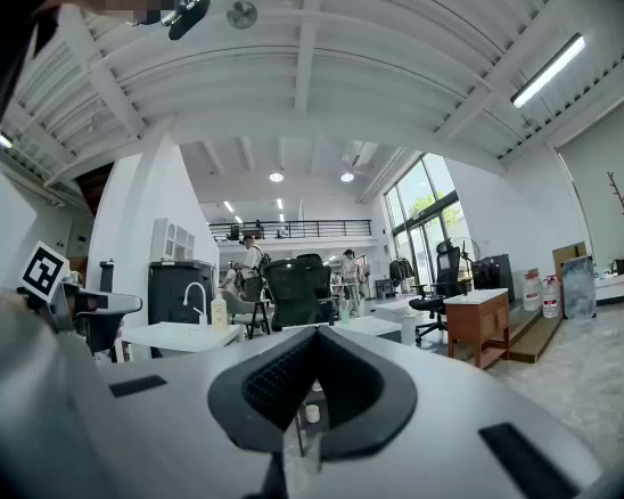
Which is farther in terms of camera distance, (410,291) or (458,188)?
(410,291)

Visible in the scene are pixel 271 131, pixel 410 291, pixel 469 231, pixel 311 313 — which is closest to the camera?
pixel 311 313

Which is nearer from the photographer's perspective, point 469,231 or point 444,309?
point 444,309

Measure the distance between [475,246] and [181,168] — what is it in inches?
255.05

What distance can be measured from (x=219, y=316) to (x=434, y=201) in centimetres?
558.3

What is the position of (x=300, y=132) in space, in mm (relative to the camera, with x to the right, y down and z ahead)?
(-134, -1215, 1589)

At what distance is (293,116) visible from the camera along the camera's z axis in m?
1.486

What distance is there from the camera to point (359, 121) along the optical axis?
1.601 meters

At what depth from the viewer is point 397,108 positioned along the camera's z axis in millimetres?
1489

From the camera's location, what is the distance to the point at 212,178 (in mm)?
6440

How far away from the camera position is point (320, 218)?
7163 mm

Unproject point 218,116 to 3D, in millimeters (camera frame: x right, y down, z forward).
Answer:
(-986, -1359, 1394)

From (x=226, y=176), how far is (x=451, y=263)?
786.0cm

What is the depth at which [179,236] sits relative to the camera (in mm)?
2694

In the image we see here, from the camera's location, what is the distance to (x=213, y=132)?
4.810 ft

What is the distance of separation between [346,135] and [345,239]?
5.500 metres

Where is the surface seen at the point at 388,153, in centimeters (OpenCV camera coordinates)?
(256.7, -324.3, 502.2)

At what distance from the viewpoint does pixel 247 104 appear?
1.416 meters

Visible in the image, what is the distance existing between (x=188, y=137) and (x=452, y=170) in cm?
515.6

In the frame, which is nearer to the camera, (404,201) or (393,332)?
(393,332)

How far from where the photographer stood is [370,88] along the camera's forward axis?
127.4 centimetres

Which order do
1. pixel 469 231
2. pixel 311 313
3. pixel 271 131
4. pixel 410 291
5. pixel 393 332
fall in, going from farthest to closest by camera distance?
pixel 410 291 → pixel 469 231 → pixel 271 131 → pixel 311 313 → pixel 393 332

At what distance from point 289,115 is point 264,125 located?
0.276 m
